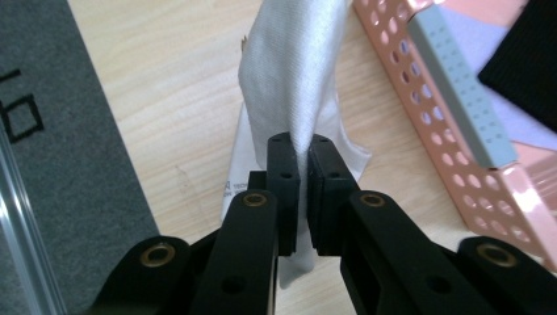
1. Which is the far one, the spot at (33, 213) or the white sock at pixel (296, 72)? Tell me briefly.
That would be the spot at (33, 213).
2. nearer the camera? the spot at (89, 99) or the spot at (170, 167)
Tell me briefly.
It looks like the spot at (170, 167) is nearer.
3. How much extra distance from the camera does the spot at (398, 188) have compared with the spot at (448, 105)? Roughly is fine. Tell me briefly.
7 centimetres farther.
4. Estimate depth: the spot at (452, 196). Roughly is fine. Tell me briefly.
Approximately 20 centimetres.
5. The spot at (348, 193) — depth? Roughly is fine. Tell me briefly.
I'd estimate 8 centimetres.
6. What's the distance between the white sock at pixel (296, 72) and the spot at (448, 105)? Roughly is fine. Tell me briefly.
Looks like 8 centimetres.
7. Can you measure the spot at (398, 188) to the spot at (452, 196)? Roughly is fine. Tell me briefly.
Estimated: 4 centimetres.
